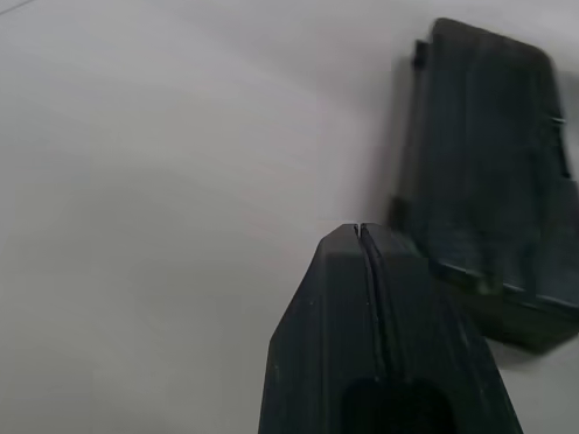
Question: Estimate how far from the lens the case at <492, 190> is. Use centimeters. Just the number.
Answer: 18.5

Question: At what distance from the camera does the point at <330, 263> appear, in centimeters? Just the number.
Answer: 7.3

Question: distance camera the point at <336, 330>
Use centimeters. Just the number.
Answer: 6.2

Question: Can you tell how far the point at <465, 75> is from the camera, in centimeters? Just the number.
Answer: 23.3

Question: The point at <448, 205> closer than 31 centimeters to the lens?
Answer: Yep.

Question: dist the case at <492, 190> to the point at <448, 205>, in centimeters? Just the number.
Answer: 2.5

